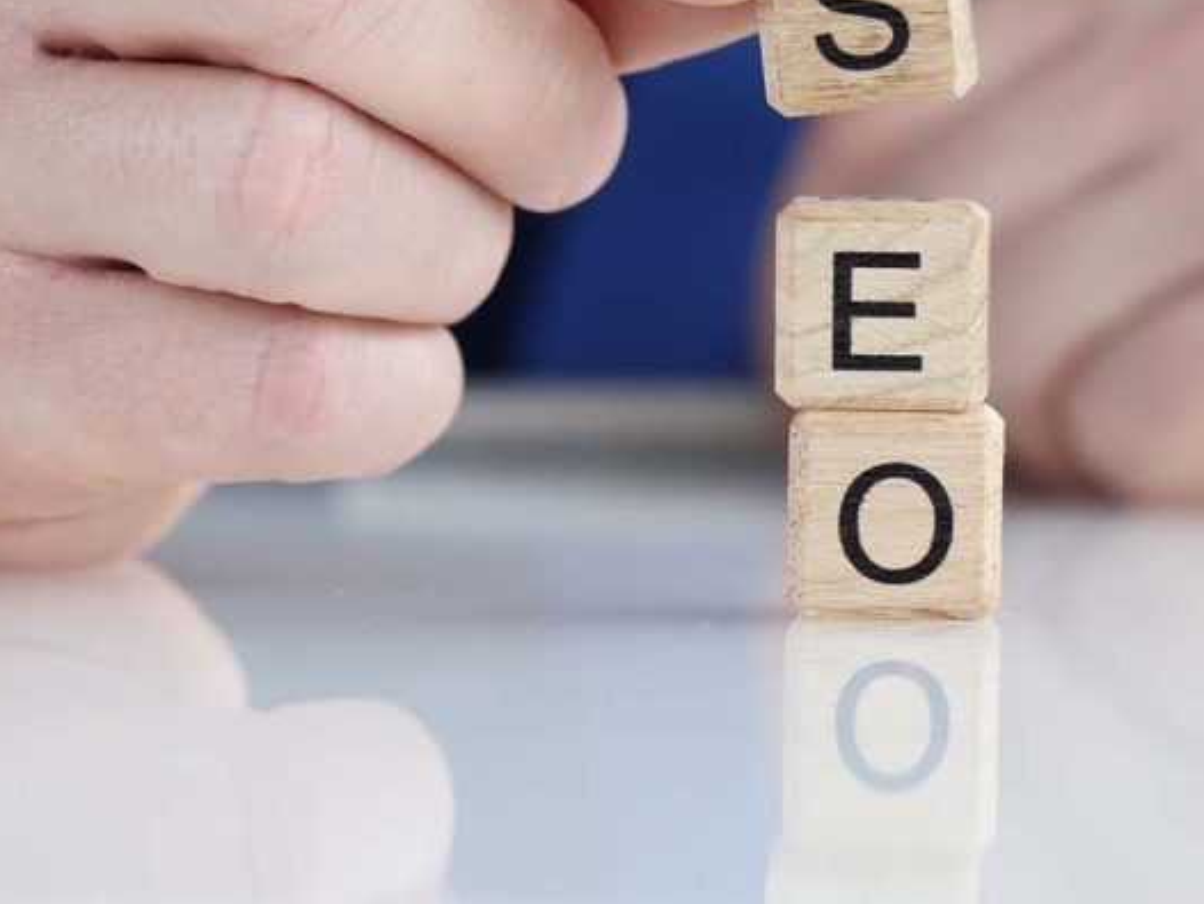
- How much jaw opening does the letter o cube at (x=896, y=513) require?
- 0.020 metres
- Tell me how far it is between the letter o cube at (x=896, y=513) and the letter s cube at (x=870, y=3).
- 0.051 metres
